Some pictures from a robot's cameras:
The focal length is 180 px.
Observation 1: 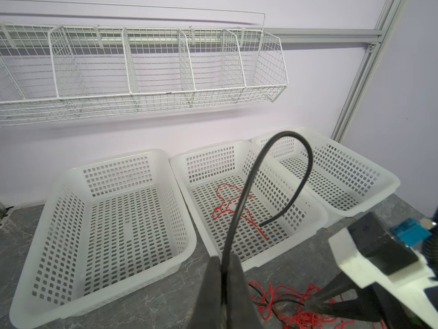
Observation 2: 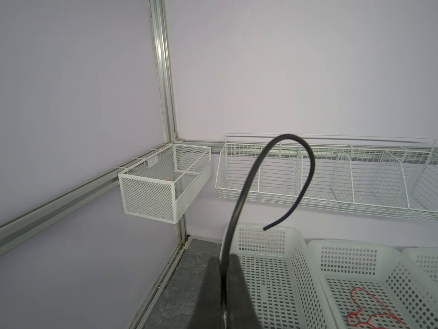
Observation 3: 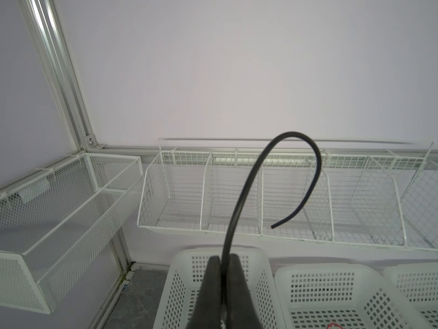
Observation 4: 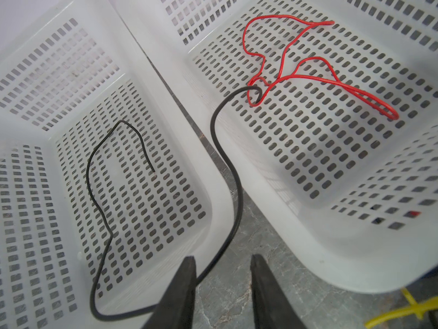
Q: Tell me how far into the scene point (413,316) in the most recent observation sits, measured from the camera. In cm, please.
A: Around 16cm
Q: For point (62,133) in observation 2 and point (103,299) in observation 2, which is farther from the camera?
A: Point (103,299) in observation 2
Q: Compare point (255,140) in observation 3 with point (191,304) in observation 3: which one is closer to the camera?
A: Point (255,140) in observation 3
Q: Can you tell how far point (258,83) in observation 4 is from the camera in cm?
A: Around 24cm
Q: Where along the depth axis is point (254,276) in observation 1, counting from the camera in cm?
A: Around 39cm
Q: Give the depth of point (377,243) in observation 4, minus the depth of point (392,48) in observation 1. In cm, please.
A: -49cm
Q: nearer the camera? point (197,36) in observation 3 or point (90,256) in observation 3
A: Point (90,256) in observation 3
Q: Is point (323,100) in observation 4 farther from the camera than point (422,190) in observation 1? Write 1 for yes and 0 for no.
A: 0
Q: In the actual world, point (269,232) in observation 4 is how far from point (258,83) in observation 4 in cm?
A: Around 17cm
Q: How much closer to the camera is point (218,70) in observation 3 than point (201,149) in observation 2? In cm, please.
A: 26cm
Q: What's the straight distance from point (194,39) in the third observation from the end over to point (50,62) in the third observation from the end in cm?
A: Around 38cm
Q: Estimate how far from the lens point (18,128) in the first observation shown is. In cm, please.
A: Around 44cm
